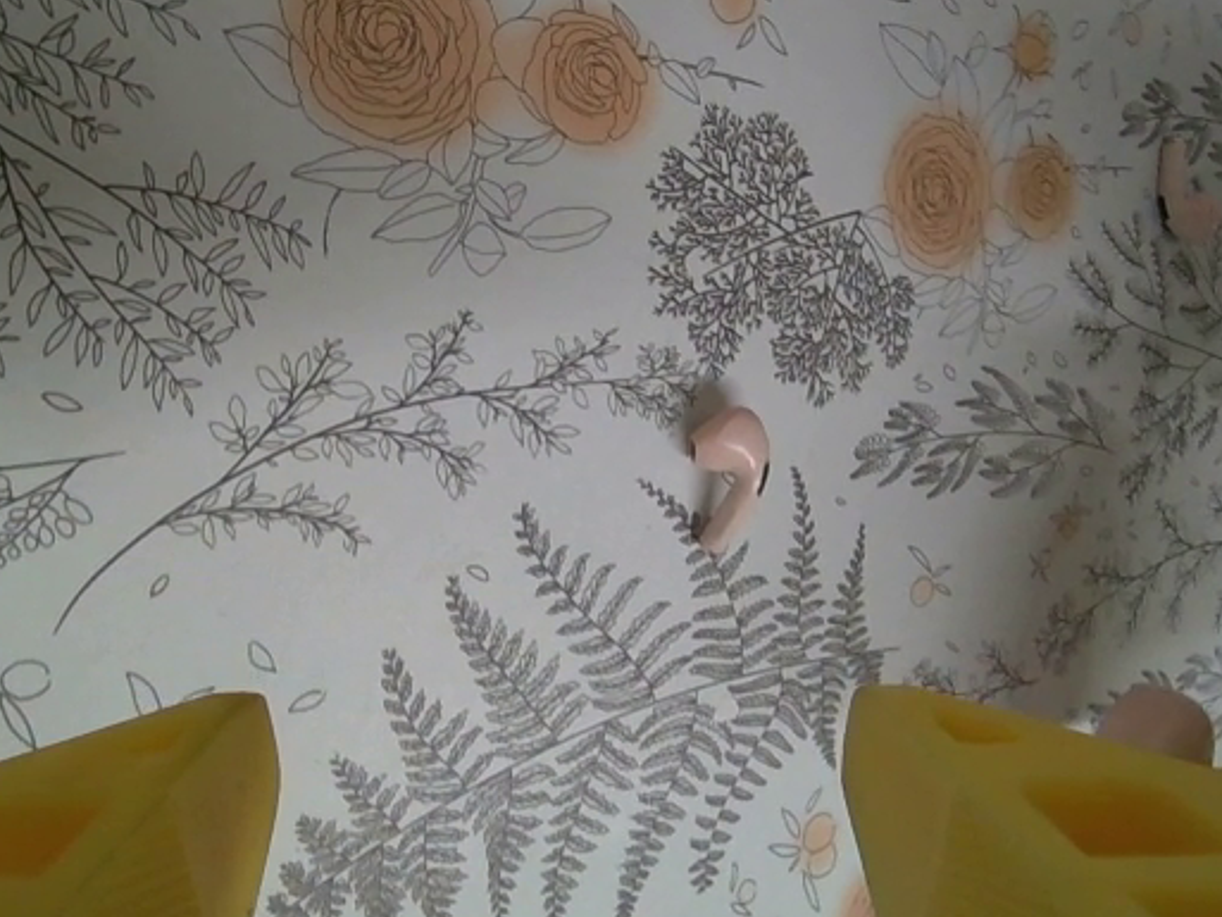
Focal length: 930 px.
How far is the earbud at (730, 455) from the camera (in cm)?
21.0
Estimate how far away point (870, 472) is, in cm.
23.2
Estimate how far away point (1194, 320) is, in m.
0.299
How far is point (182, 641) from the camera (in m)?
0.156
